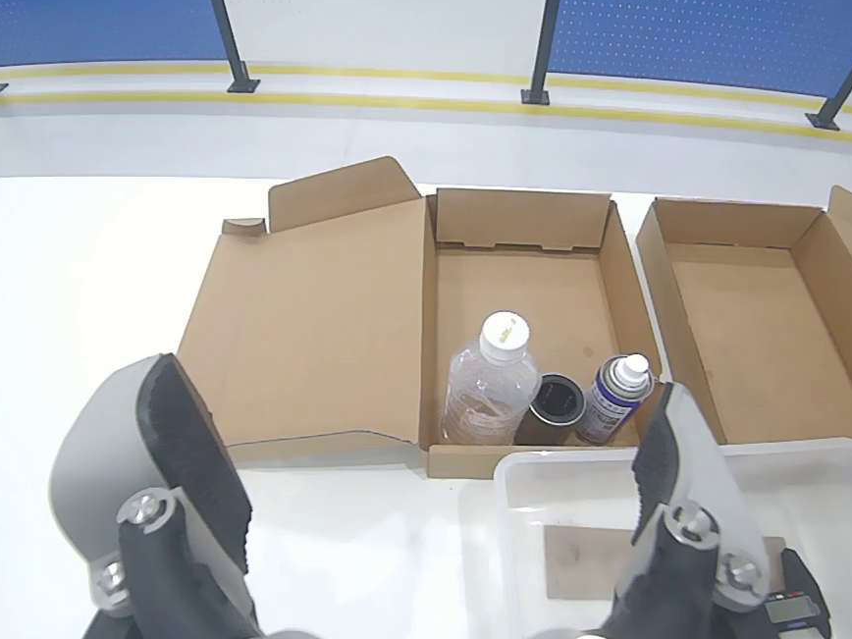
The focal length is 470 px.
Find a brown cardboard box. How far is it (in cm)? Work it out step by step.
Location: (327, 328)
Endpoints: (197, 298), (654, 338)
Span in the image = √((654 − 197)² + (338 − 298)²) = 459 px
Real span ≈ 49.6 cm
Depth = focal length × real span ÷ span in the image = 470 × 49.6 ÷ 459 = 50.8 cm
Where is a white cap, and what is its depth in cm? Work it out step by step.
Location: (505, 335)
Endpoints: (504, 311), (504, 363)
Span in the image = 363 − 311 = 52 px
Real span ≈ 3.3 cm
Depth = focal length × real span ÷ span in the image = 470 × 3.3 ÷ 52 = 29.8 cm
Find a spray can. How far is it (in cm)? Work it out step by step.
Location: (623, 382)
Endpoints: (593, 381), (632, 413)
Span in the image = √((632 − 593)² + (413 − 381)²) = 50 px
Real span ≈ 4.0 cm
Depth = focal length × real span ÷ span in the image = 470 × 4.0 ÷ 50 = 37.6 cm
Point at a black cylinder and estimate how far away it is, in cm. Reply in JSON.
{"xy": [554, 414], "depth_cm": 41.2}
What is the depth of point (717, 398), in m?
0.477
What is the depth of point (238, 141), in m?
2.132
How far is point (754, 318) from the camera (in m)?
0.530
